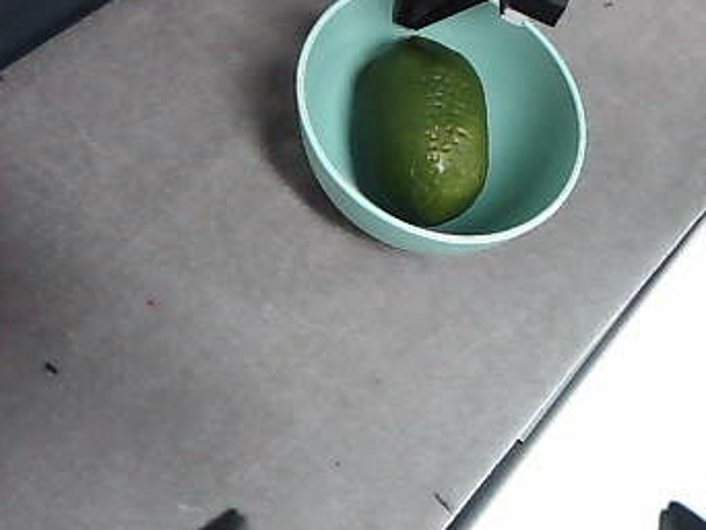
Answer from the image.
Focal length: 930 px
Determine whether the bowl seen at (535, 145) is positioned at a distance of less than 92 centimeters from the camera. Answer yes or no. Yes.
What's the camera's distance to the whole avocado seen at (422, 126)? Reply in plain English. Its depth is about 37.3 centimeters.
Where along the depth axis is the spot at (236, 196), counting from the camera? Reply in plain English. Roughly 40.4 centimeters.
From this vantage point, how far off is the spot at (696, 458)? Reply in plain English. It's about 40.9 centimeters away.
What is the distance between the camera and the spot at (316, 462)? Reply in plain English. Approximately 37.2 centimeters.
